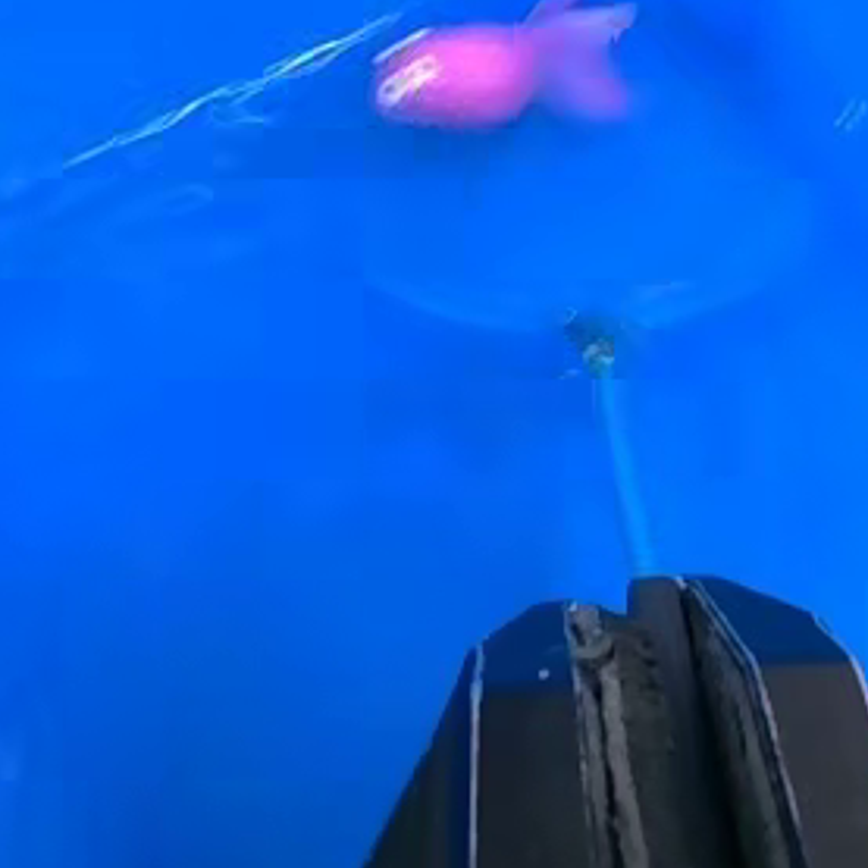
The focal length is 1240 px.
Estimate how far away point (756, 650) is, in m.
0.075
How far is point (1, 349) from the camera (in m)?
0.172
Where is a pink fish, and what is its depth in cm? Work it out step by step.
Pixel: (477, 73)
Endpoints: (378, 65), (606, 48)
Span in pixels = √((606 − 378)² + (65 − 48)²) = 229 px
Real span ≈ 3.5 cm
Distance = focal length × real span ÷ span in pixels = 1240 × 3.5 ÷ 229 = 19.0 cm
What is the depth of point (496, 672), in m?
0.075
